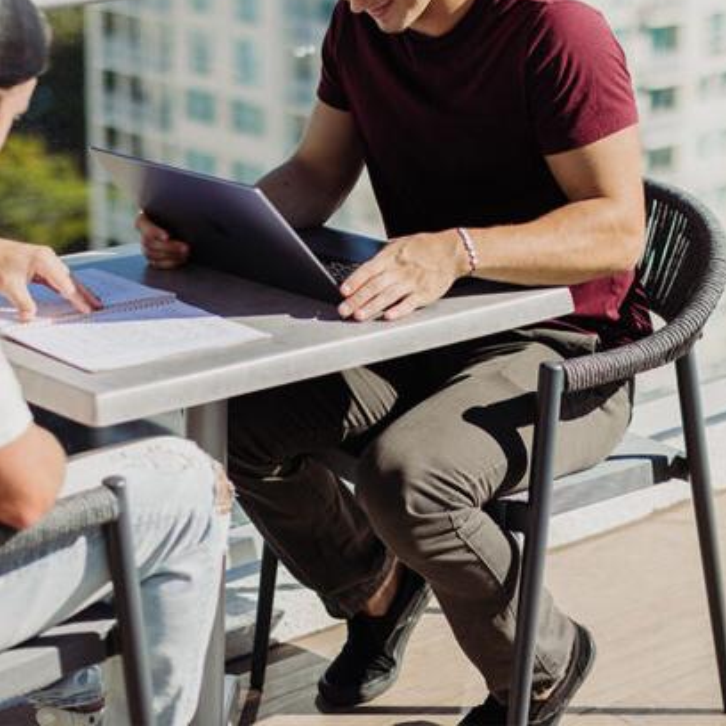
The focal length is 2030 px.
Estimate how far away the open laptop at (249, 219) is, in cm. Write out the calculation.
Edges: (92, 157), (380, 243)
Physical size ~ 37.3 cm
Size in pixels = sqrt((380 - 92)**2 + (243 - 157)**2) = 301 px
Distance = focal length * physical size / size in pixels = 2030 * 37.3 / 301 = 251.6 cm
